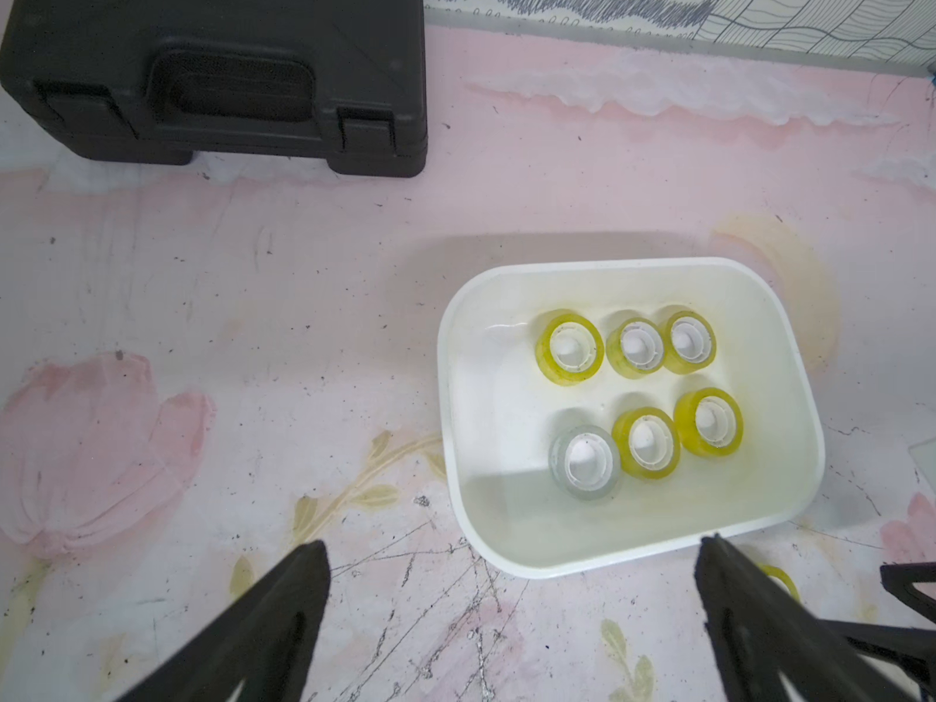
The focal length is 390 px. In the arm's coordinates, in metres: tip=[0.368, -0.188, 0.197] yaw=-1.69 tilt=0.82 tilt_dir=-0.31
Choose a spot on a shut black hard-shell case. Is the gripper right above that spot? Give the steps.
Shut black hard-shell case: pixel (212, 85)
Where the gripper would land: (469, 525)
Offset right in the image ≈ -0.175 m
Offset up in the image ≈ 0.250 m
Image right, in the arm's axes = (cos(yaw), sin(yaw)) = (cos(-1.69), sin(-1.69)) = (-0.119, -0.993)
Image up, in the arm's axes = (-sin(yaw), cos(yaw)) = (0.993, -0.119)
Move = offset right × image right + offset up × image up = -0.175 × (-0.119, -0.993) + 0.250 × (0.993, -0.119) = (0.269, 0.144) m
Target = tip + move = (0.368, -0.188) + (0.269, 0.144) = (0.637, -0.044) m
Distance to move = √(0.269² + 0.144²) = 0.305 m
Lined up (within 0.02 m)? 0.305 ≥ 0.02, so no
